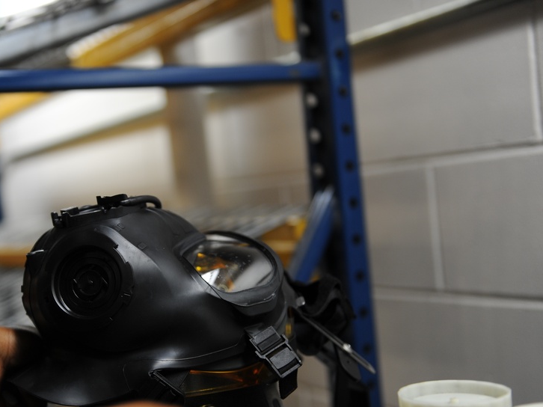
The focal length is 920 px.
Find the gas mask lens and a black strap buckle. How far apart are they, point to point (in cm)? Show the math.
Gas mask lens: pixel (230, 263), depth ≈ 81.1 cm
Black strap buckle: pixel (274, 349), depth ≈ 76.6 cm
Gap in the image plane ≈ 7.8 cm
Depth gap = 81.1 − 76.6 = 4.5 cm
Total distance = √(gap in the image plane² + depth gap²) = √(7.8² + 4.5²) = 9.0 cm
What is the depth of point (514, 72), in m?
1.114
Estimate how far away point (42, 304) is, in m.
0.788
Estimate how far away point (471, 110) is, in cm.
118.6
